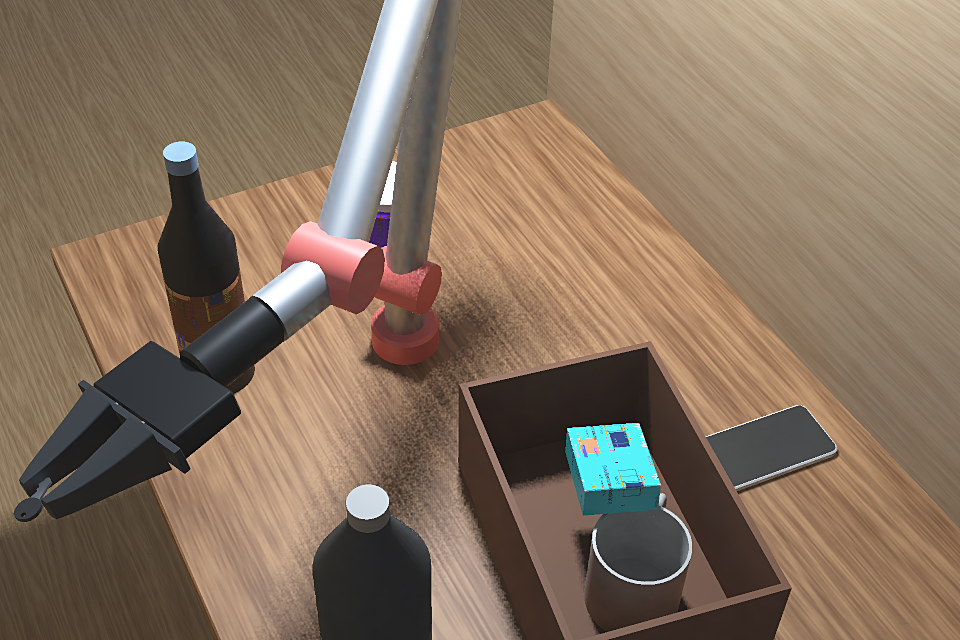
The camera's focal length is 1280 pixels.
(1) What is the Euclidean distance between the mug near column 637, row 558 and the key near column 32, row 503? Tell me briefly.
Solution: About 1.9 ft apart.
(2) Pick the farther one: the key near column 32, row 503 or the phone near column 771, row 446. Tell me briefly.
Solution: The phone, I'd say.
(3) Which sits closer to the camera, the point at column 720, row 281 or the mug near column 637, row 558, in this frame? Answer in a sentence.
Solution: The mug near column 637, row 558 is nearer the lens.
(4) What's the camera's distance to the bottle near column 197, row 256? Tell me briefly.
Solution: About 4.0 ft from the camera.
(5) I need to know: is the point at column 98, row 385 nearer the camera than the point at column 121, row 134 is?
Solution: yes
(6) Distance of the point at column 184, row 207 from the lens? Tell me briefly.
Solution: Somewhere near 4.0 ft.
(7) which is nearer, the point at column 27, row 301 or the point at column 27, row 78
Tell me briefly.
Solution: Going with the point at column 27, row 301.
